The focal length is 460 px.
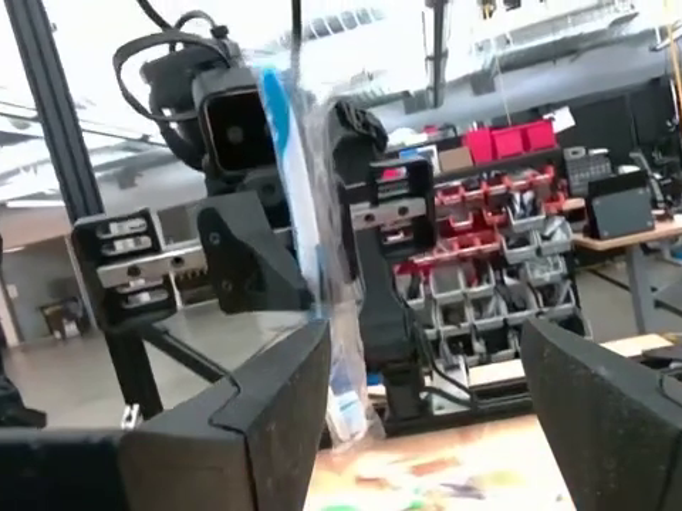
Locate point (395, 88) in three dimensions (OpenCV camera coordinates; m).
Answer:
(0.578, -1.749, 4.782)

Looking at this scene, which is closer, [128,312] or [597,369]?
[597,369]

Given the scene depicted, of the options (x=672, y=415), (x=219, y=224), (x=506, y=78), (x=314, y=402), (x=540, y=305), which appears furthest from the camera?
(x=506, y=78)

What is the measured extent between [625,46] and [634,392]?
5.608m

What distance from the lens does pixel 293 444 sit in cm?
7.6

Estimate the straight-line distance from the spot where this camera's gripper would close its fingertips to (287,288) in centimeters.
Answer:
8.1

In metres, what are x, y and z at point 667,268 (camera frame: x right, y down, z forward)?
(2.656, 0.110, 3.505)

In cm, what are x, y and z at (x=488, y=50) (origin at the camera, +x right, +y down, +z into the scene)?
(152.4, -212.8, 463.6)

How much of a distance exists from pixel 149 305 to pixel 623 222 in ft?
6.980

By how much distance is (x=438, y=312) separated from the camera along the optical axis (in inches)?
87.70

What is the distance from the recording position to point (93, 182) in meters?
0.638

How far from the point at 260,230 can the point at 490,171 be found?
205.7cm

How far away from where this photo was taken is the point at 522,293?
2.116m

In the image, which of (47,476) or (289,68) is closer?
(47,476)

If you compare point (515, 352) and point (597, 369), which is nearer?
point (597, 369)

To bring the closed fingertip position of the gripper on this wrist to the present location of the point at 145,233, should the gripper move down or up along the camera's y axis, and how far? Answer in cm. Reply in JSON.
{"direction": "up", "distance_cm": 3.0}

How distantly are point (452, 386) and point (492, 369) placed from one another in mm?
108

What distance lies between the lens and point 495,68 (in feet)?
15.350

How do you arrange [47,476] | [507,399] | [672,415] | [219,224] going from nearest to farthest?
1. [47,476]
2. [672,415]
3. [219,224]
4. [507,399]

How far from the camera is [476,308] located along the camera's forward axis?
2.162 m

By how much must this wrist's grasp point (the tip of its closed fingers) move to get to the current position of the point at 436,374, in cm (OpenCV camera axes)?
(12.4, 15.8, 56.7)

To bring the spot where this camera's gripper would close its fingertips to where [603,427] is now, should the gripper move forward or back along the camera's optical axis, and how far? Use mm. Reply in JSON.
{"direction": "back", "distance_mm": 38}

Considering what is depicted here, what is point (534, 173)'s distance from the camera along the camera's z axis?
6.702 feet

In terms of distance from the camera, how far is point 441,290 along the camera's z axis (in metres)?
2.209

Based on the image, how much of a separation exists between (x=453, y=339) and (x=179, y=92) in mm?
2093

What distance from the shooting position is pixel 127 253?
22.8 centimetres

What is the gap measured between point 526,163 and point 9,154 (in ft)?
15.386
